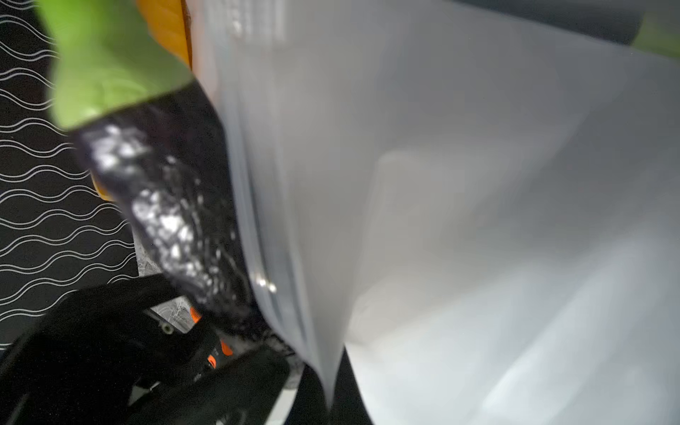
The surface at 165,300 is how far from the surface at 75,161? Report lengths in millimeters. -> 585
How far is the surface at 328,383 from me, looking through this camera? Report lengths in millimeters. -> 67
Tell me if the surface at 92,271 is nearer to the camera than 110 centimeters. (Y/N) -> Y
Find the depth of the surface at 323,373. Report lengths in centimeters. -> 7
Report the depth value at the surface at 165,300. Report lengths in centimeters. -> 13
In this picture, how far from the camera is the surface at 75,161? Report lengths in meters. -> 0.49
